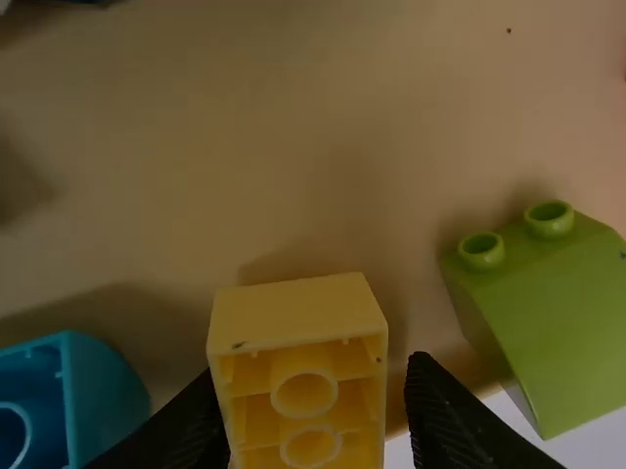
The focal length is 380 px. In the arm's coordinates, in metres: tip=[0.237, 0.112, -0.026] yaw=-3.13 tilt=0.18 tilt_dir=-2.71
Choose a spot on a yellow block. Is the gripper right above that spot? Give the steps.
Yellow block: at (298, 312)
Spot straight below the gripper: (323, 376)
Gap right in the picture ~ -0.007 m
Gap up in the picture ~ 0.027 m
Picture right, in the arm's axes = (cos(yaw), sin(yaw)) = (cos(-3.13), sin(-3.13)) = (-1.000, -0.012)
Picture up, in the arm's axes = (-sin(yaw), cos(yaw)) = (0.012, -1.000)
Move = gap right * picture right + gap up * picture up = -0.007 * (-1.000, -0.012) + 0.027 * (0.012, -1.000) = (0.007, -0.027) m
Goal = tip + move = (0.237, 0.112) + (0.007, -0.027) = (0.244, 0.085) m
Length of the move = sqrt(0.007**2 + (-0.027)**2) = 0.028 m
Lined up (within 0.02 m)? 0.028 >= 0.02, so no
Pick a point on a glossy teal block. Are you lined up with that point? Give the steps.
Glossy teal block: at (109, 400)
Spot straight below the gripper: (323, 376)
Gap right in the picture ~ -0.044 m
Gap up in the picture ~ 0.012 m, after correcting for the viewing angle (in raw pixels, the point is below the landing spot)
Picture right, in the arm's axes = (cos(yaw), sin(yaw)) = (cos(-3.13), sin(-3.13)) = (-1.000, -0.012)
Picture up, in the arm's axes = (-sin(yaw), cos(yaw)) = (0.012, -1.000)
Move = gap right * picture right + gap up * picture up = -0.044 * (-1.000, -0.012) + 0.012 * (0.012, -1.000) = (0.044, -0.011) m
Goal = tip + move = (0.237, 0.112) + (0.044, -0.011) = (0.281, 0.101) m
Length of the move = sqrt(0.044**2 + (-0.011)**2) = 0.045 m
Lined up (within 0.02 m)? 0.045 >= 0.02, so no
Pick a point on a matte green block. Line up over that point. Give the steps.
Matte green block: at (576, 312)
Spot straight below the gripper: (323, 376)
Gap right in the picture ~ 0.045 m
Gap up in the picture ~ 0.027 m
Picture right, in the arm's axes = (cos(yaw), sin(yaw)) = (cos(-3.13), sin(-3.13)) = (-1.000, -0.012)
Picture up, in the arm's axes = (-sin(yaw), cos(yaw)) = (0.012, -1.000)
Move = gap right * picture right + gap up * picture up = 0.045 * (-1.000, -0.012) + 0.027 * (0.012, -1.000) = (-0.045, -0.028) m
Goal = tip + move = (0.237, 0.112) + (-0.045, -0.028) = (0.192, 0.084) m
Length of the move = sqrt((-0.045)**2 + (-0.028)**2) = 0.053 m
Already lined up (within 0.02 m)? 0.053 >= 0.02, so no
